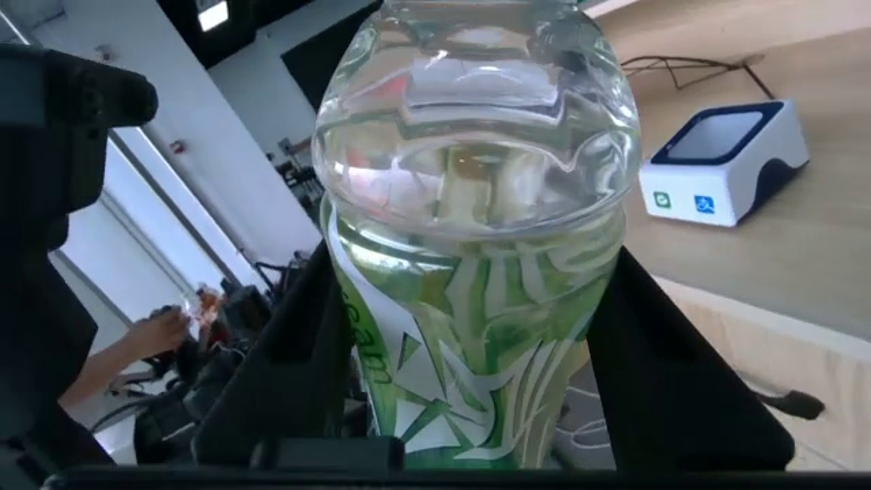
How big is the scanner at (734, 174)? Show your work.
Physical span ≈ 10.9 cm
Edges: (689, 121), (761, 205)
Span in the image = √((761 - 689)² + (205 - 121)²) = 111 px
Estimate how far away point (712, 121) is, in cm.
42.9
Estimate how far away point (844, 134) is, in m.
0.419
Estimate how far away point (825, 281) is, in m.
0.306
